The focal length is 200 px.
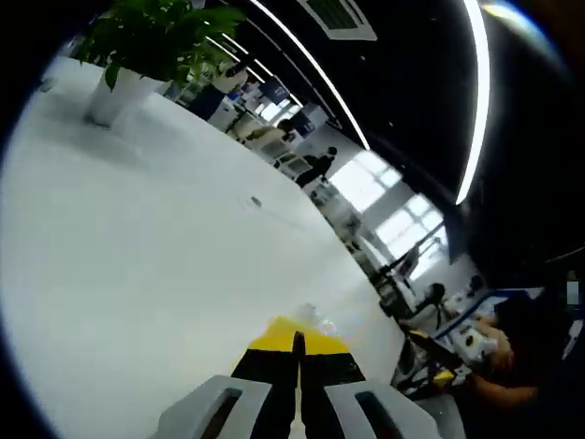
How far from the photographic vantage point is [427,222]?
3.725 metres

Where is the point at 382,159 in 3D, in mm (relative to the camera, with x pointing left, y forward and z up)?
(-2365, 4740, 1640)

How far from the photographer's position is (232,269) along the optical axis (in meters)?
0.283

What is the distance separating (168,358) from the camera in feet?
0.386

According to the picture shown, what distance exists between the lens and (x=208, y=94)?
1.998 meters

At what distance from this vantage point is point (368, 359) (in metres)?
0.355

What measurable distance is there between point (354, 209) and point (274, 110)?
3.774 metres

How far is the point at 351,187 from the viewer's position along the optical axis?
492.9 centimetres

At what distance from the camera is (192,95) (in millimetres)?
2238

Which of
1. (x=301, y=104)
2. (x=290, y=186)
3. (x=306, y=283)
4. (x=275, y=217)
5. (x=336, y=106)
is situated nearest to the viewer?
(x=306, y=283)

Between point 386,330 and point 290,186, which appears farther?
point 290,186

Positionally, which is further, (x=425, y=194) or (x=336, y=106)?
(x=336, y=106)

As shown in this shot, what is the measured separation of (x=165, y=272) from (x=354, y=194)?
500.1 cm

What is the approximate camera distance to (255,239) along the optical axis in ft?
1.321

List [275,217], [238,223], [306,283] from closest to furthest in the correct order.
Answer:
1. [238,223]
2. [306,283]
3. [275,217]

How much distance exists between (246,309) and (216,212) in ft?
0.643

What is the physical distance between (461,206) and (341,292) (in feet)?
2.634

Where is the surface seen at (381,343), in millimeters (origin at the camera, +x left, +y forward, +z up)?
(-274, 479, -376)

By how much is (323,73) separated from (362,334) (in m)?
4.214

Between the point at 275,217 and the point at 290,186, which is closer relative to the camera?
the point at 275,217

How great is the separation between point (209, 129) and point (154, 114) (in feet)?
0.982

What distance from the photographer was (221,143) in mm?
689

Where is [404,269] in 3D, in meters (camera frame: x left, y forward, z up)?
(-0.670, 1.021, -0.285)
